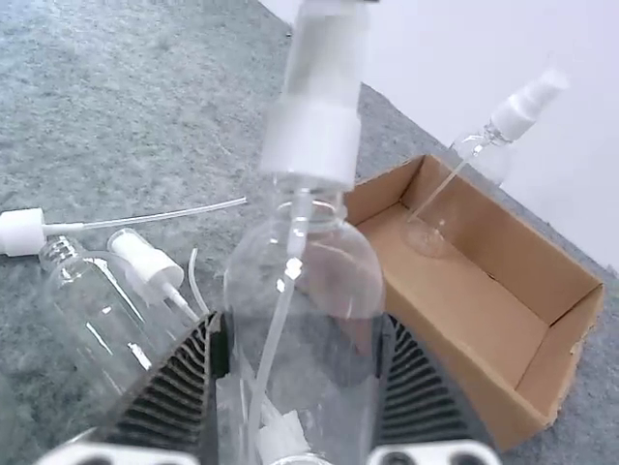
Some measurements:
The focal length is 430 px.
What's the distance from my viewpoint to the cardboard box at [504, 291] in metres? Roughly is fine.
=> 0.33
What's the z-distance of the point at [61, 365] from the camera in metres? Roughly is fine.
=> 0.19
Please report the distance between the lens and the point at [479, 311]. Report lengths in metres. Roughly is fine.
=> 0.31
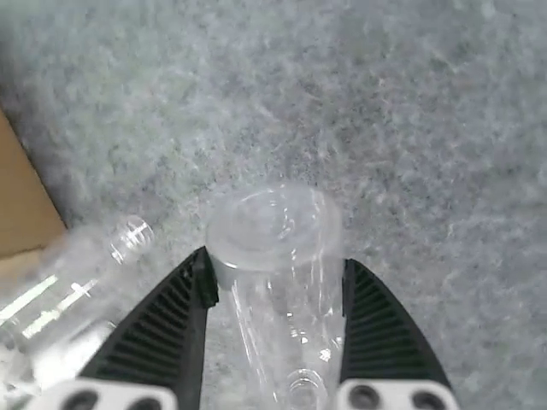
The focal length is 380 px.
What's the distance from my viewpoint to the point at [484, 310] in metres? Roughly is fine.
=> 0.18
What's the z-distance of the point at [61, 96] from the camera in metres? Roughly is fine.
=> 0.21
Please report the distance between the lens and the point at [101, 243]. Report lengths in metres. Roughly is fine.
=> 0.21
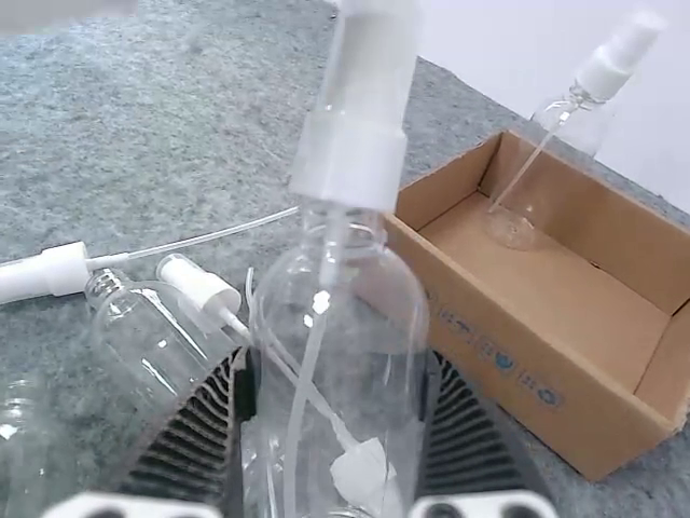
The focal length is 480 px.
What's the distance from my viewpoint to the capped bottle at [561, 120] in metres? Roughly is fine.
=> 0.26
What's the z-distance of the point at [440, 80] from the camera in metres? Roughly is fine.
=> 0.50
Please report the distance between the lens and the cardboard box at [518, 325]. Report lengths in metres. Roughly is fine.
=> 0.20
